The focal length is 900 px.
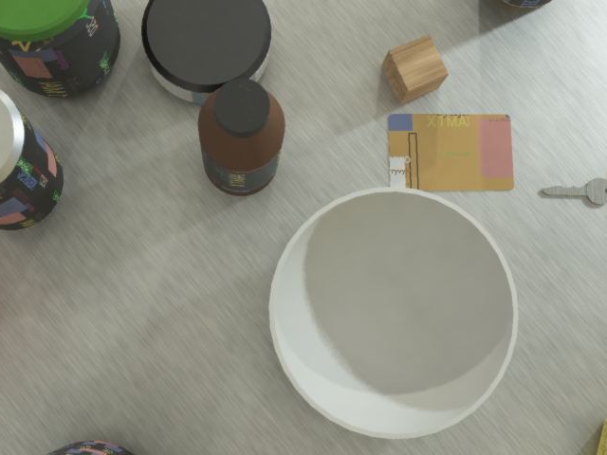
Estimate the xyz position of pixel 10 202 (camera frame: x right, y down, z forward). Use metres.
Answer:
(-0.168, -0.014, 0.513)

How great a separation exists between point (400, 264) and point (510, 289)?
0.274 feet

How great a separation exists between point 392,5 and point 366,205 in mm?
160

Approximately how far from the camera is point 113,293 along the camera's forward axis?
23.09 inches

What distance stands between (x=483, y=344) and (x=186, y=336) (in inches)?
7.52

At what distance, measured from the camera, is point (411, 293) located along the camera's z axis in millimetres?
597

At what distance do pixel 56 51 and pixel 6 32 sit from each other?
0.111 ft

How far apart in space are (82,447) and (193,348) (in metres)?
0.102

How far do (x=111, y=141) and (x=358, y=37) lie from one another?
18.5 cm

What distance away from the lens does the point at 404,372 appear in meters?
0.586

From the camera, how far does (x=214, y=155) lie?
514 mm

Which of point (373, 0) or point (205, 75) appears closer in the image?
point (205, 75)

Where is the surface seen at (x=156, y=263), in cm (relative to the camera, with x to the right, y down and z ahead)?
(-9.7, 2.4, 59.2)

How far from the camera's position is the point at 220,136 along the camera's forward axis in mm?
499

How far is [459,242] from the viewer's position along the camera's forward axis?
1.878 ft

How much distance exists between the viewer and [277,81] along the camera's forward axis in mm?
617

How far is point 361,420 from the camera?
1.787ft

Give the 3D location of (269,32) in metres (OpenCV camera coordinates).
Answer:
(-0.022, -0.128, 0.589)

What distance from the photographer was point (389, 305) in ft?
1.952
